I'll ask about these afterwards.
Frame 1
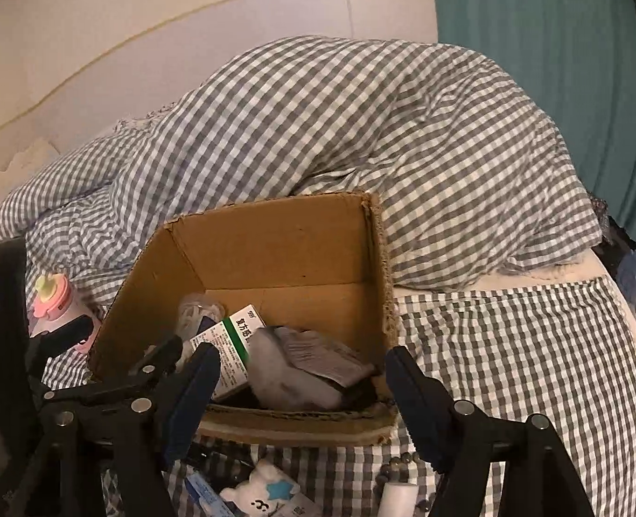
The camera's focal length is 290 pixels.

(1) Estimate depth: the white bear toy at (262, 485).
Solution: ~0.189 metres.
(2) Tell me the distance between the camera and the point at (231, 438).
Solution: ~0.234 metres.
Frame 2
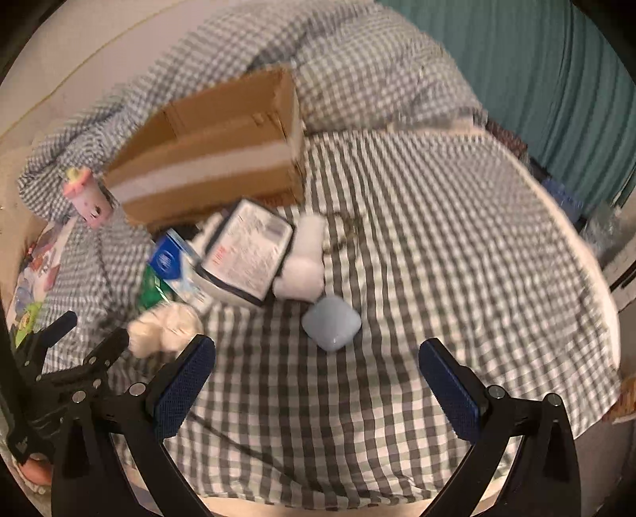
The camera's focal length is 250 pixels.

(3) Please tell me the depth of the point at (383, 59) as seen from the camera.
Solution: ~0.320 metres.
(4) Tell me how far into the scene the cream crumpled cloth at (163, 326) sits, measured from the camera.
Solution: ~0.215 metres.
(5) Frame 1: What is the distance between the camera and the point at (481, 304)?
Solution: ~0.329 metres.
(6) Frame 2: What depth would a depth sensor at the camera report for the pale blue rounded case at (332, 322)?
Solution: ~0.216 metres.
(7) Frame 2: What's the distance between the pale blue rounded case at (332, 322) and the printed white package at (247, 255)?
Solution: ~0.104 metres.
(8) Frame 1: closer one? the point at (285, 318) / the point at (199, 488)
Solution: The point at (199, 488).
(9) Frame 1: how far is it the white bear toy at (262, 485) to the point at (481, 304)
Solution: ~0.328 metres.
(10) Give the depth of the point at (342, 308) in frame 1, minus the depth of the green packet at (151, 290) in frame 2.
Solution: 0.100 metres.
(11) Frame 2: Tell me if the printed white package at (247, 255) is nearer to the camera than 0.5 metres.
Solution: Yep.
